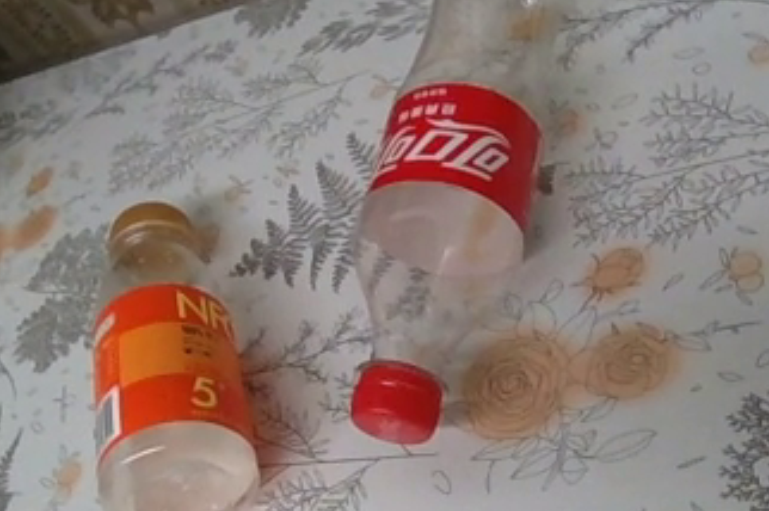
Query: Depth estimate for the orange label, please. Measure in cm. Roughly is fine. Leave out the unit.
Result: 34
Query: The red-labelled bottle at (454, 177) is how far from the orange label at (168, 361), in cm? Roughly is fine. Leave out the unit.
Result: 12
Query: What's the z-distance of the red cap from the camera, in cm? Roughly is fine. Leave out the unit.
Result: 31
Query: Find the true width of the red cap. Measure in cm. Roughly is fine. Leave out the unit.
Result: 3
